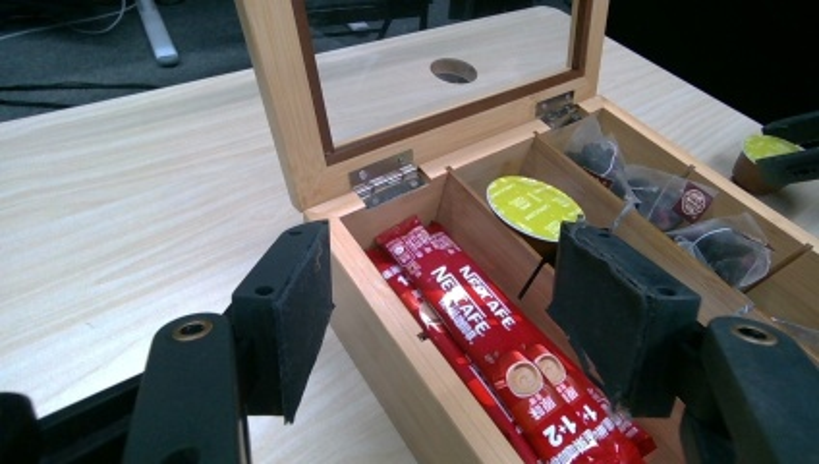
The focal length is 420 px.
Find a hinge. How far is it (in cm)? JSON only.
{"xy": [385, 178], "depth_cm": 21.4}
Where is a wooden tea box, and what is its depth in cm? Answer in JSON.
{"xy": [422, 109], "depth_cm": 22.3}
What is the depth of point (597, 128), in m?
0.256
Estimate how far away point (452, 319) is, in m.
0.189
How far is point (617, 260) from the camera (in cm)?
8.4
